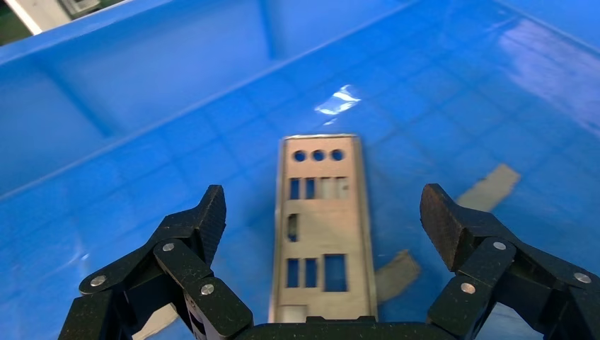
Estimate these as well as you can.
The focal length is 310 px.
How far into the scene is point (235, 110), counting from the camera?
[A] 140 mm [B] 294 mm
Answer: B
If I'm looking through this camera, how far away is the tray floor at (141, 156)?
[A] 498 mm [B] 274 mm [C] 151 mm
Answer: B
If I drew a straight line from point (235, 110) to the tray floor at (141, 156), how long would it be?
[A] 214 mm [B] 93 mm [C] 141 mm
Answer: B
